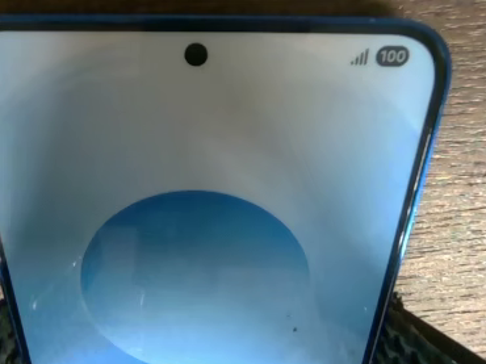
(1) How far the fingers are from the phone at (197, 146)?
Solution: 4.9 cm.
